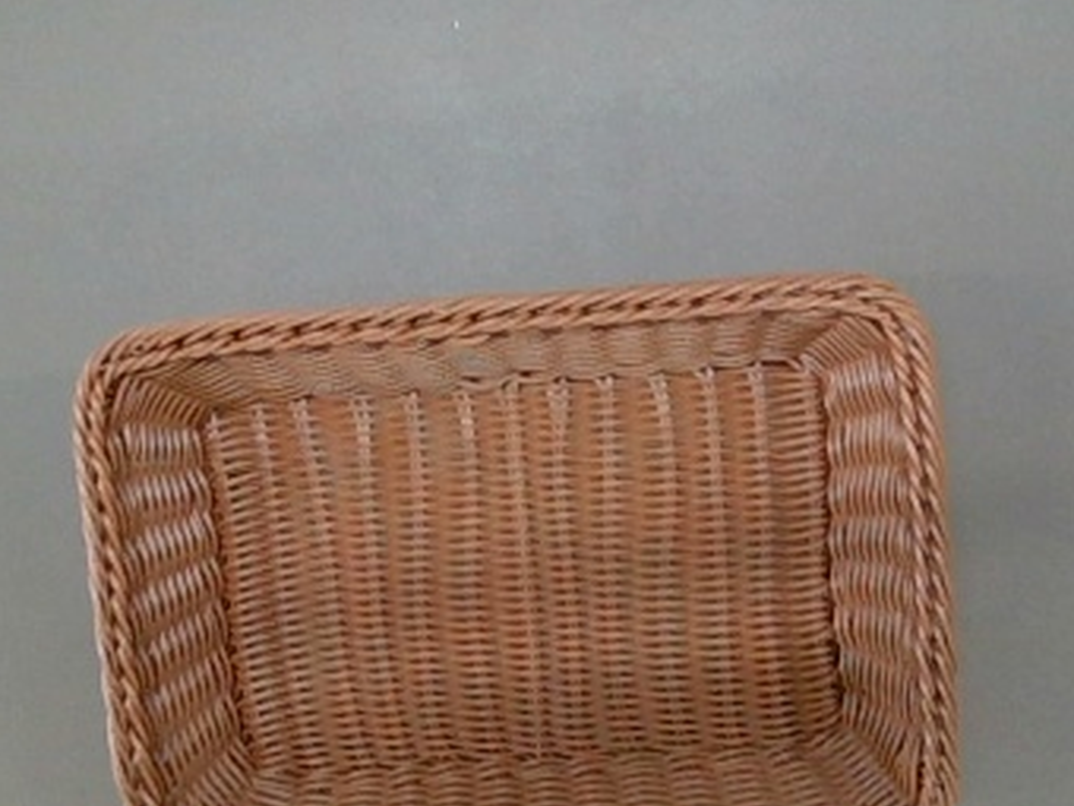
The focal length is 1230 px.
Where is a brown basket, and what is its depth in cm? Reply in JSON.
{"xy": [551, 589], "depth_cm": 54.6}
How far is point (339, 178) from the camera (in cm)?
54.1
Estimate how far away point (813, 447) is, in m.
0.537
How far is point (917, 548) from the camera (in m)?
0.480
